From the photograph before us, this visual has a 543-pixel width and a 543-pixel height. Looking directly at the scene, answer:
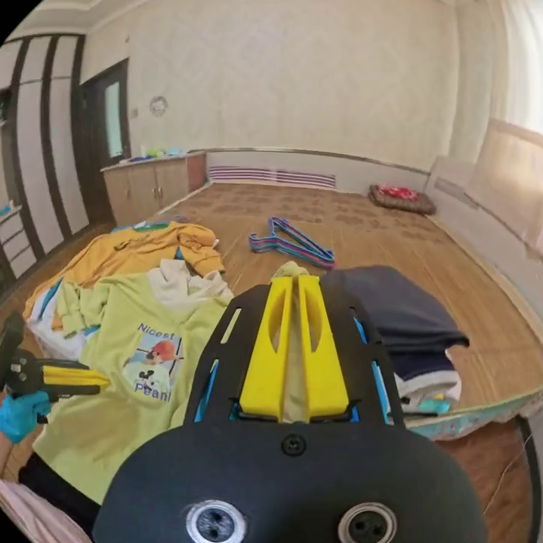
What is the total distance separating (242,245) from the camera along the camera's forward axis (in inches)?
41.45

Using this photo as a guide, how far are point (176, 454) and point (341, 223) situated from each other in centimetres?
149.4

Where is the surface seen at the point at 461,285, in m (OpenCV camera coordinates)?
(0.965, 0.066, 0.802)

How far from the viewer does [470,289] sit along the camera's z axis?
2.535ft

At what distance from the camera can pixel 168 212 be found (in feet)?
5.04

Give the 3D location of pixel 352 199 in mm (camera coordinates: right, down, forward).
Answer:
(799, -728, 1960)

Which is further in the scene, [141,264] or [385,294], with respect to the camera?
[141,264]

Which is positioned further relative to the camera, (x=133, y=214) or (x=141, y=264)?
(x=133, y=214)

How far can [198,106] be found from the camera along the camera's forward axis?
1956mm

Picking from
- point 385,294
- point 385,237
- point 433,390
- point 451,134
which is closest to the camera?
point 433,390

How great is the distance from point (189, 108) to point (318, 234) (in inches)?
88.42

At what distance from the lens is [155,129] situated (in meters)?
2.14

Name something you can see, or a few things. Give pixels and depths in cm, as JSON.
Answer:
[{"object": "shirt", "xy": [115, 393], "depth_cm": 36.1}]

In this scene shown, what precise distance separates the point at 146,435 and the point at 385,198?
7.479ft

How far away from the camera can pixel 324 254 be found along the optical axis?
888mm

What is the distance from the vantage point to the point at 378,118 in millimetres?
1728

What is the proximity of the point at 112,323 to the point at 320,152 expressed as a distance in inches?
91.89

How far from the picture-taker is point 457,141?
1.49 metres
